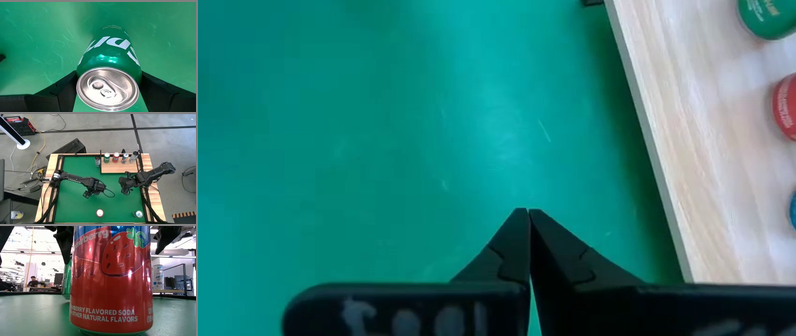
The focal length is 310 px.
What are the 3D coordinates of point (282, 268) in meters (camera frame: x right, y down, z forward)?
(-0.171, 0.079, 0.242)

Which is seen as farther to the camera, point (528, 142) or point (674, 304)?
point (528, 142)

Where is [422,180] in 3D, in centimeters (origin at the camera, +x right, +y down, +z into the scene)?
(-6.5, 1.1, 26.6)

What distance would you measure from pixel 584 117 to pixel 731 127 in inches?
5.07

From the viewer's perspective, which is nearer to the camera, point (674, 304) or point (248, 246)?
point (674, 304)

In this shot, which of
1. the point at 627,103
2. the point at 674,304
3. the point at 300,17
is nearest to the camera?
the point at 674,304

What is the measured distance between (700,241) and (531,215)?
228 mm

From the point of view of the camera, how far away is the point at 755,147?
0.269 meters

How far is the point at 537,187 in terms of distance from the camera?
0.282 meters

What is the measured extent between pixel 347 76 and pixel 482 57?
0.120 m

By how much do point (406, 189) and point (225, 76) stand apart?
0.173 meters

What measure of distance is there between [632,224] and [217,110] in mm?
374

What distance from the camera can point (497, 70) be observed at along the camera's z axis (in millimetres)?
287

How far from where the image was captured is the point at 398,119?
26.7cm

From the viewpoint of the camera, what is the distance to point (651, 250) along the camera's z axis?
0.294m

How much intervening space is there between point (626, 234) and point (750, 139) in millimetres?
139

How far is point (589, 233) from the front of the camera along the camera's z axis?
28.6 centimetres

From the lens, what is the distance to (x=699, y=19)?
0.274 m

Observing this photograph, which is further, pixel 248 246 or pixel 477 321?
pixel 248 246

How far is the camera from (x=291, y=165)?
250 millimetres

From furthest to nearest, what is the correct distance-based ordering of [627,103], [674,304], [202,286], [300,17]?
[627,103] → [300,17] → [202,286] → [674,304]

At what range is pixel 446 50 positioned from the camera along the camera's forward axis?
0.920 feet

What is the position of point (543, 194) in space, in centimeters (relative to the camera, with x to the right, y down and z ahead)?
(4.3, 2.4, 28.2)
